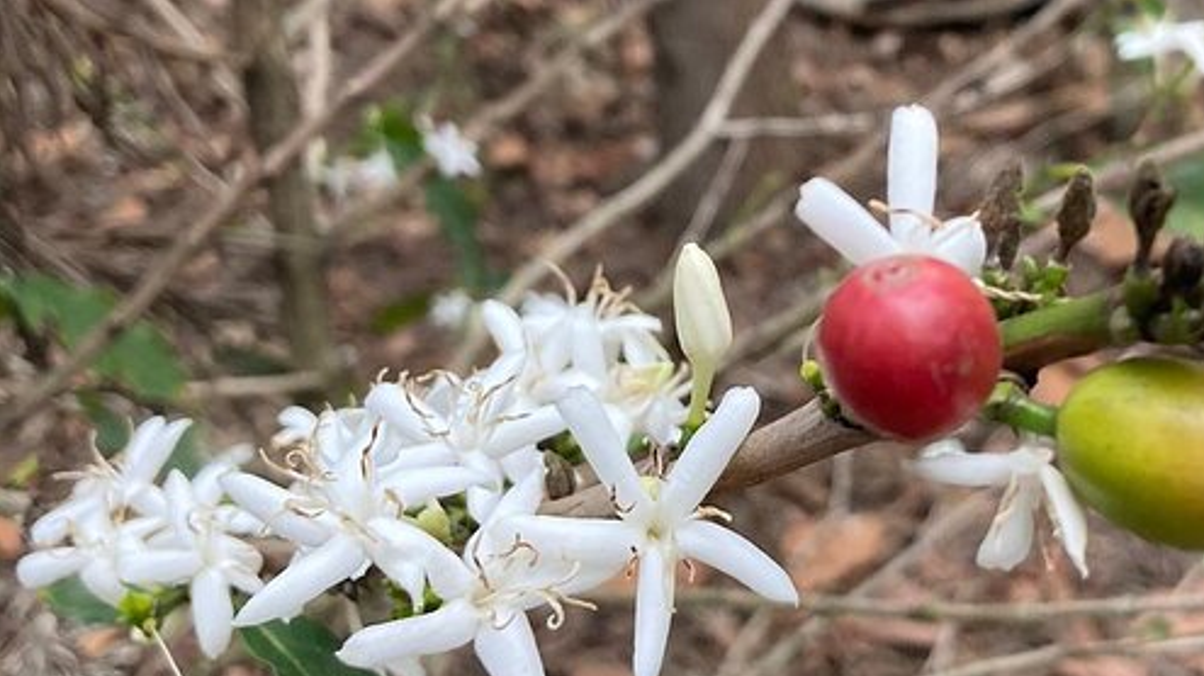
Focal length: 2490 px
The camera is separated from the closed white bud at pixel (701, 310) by 20.3 cm.
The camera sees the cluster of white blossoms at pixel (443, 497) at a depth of 21.8 cm.
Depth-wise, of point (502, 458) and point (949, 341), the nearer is point (949, 341).
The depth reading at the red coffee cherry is 17.6 cm.
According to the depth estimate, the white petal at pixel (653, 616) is 20.2 cm from the camera.
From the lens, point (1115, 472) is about 18.7 cm away.
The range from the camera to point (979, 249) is 19.5 cm.
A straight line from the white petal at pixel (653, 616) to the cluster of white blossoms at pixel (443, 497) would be 2.6 cm long.
